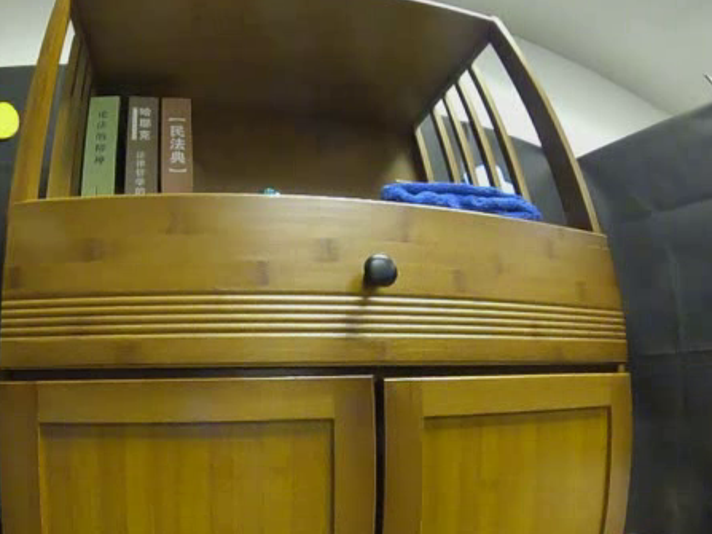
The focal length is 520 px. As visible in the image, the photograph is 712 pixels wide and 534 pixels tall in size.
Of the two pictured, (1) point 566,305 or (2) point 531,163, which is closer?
(1) point 566,305

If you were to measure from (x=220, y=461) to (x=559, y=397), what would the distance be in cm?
30.7

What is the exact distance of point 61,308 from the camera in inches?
12.71

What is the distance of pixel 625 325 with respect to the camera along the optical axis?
484 millimetres

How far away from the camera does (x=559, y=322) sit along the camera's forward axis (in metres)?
0.45

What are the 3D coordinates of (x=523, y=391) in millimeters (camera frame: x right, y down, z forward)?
(151, 111, 420)

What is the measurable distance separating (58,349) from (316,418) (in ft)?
0.65

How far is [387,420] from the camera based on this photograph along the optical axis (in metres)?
0.37

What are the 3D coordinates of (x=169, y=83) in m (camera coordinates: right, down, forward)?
(-0.279, -0.368, 0.780)

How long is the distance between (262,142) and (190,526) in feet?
2.45

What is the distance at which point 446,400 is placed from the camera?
0.39 meters

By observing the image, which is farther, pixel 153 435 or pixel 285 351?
pixel 285 351

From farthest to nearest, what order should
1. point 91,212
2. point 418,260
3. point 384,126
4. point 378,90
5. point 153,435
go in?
point 384,126 > point 378,90 > point 418,260 > point 91,212 > point 153,435

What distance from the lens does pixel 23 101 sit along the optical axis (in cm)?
84.9

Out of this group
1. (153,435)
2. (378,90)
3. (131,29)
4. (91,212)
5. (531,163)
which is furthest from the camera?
(531,163)

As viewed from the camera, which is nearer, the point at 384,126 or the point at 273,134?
the point at 273,134

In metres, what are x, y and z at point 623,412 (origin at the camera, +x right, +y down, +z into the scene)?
(0.285, 0.138, 0.455)

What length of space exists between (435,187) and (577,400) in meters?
0.29

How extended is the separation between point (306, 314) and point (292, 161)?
573 mm

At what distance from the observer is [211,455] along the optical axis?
1.068ft

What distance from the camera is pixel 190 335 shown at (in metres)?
0.35

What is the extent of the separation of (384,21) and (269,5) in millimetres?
168

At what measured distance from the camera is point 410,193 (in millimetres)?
571
